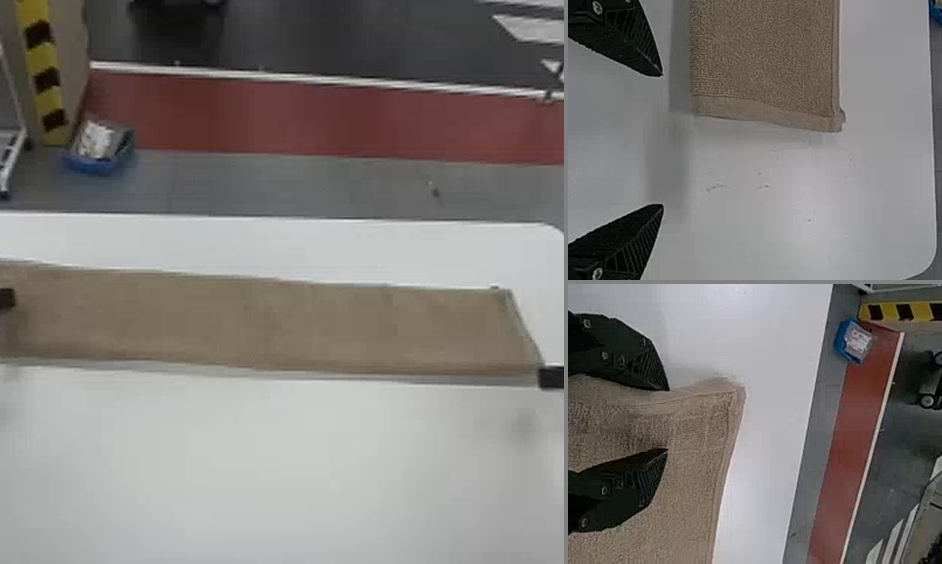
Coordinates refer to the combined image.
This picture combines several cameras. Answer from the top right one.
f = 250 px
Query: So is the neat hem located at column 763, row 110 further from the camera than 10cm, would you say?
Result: Yes.
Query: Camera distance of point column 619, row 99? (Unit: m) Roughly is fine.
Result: 0.20
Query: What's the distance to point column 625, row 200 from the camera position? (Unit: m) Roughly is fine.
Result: 0.20
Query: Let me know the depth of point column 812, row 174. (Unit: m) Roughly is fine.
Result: 0.27
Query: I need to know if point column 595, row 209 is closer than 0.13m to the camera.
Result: No.
